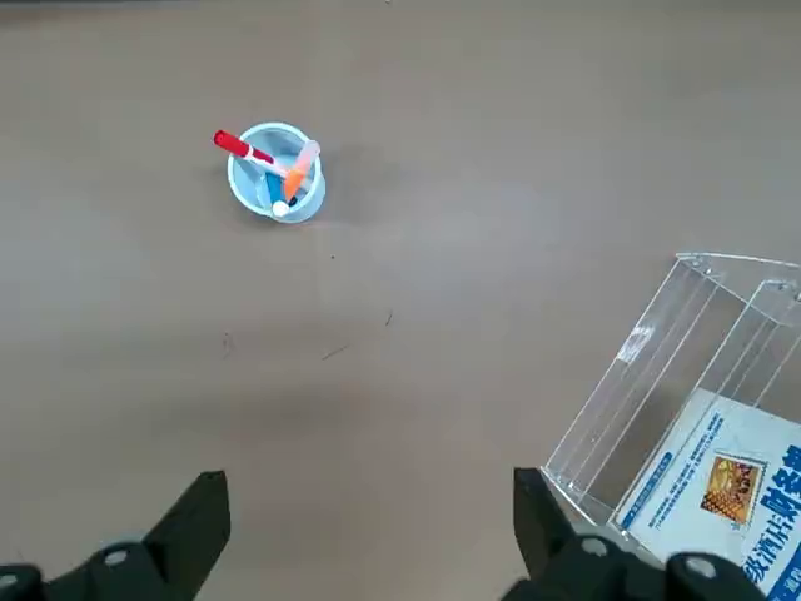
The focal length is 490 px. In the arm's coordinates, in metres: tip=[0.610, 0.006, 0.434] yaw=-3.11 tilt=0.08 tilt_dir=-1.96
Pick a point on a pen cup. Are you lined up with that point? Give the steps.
Pen cup: at (277, 169)
Going straight down, the gripper lands at: (384, 334)
Error right in the picture ≈ -0.106 m
Error up in the picture ≈ 0.177 m
Picture right, in the arm's axes = (cos(yaw), sin(yaw)) = (cos(-3.11), sin(-3.11)) = (-1.000, -0.032)
Picture up, in the arm's axes = (-sin(yaw), cos(yaw)) = (0.032, -1.000)
Move = error right × picture right + error up × picture up = -0.106 × (-1.000, -0.032) + 0.177 × (0.032, -1.000) = (0.112, -0.174) m
New position = tip + move = (0.610, 0.006) + (0.112, -0.174) = (0.722, -0.168) m
Length of the move = √(0.112² + (-0.174)²) = 0.207 m
Lined up (within 0.02 m)? 0.207 ≥ 0.02, so no
